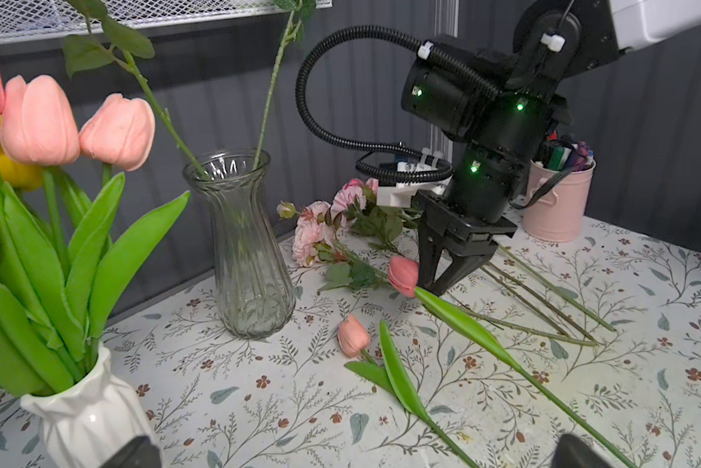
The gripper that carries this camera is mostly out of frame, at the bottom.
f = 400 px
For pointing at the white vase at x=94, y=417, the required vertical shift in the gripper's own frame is down.
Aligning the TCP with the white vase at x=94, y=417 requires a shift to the left.
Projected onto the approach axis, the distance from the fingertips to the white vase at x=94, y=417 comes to 116 millimetres.
